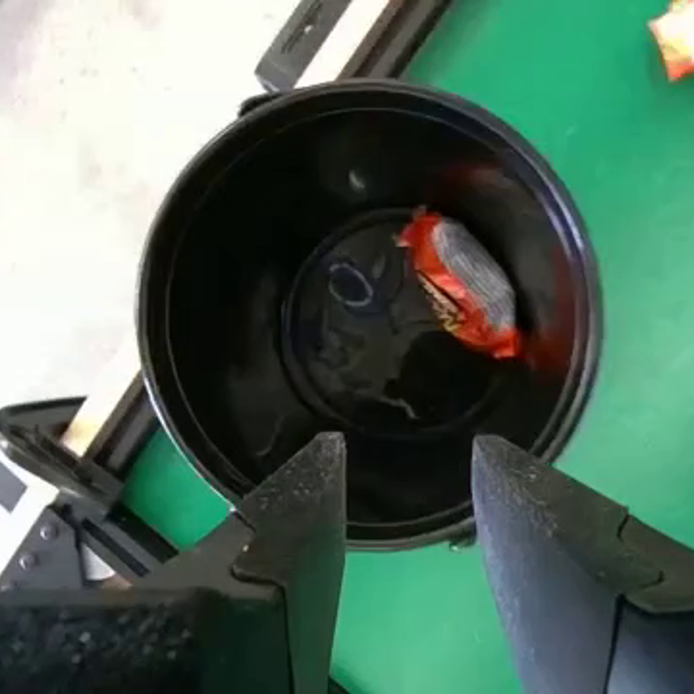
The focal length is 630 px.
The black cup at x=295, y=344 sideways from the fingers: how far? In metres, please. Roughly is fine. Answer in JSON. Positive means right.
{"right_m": -0.04}

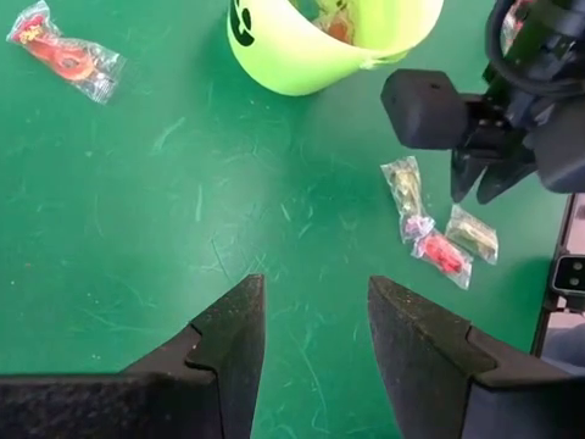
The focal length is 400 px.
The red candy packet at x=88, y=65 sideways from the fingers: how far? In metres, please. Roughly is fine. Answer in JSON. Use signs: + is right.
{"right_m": -0.15}

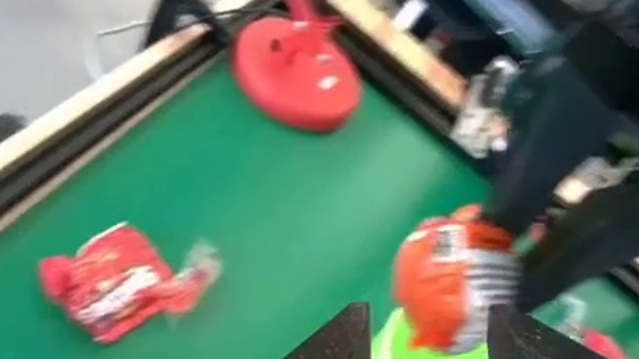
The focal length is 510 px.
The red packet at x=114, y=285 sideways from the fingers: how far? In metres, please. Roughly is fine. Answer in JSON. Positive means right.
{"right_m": -0.20}

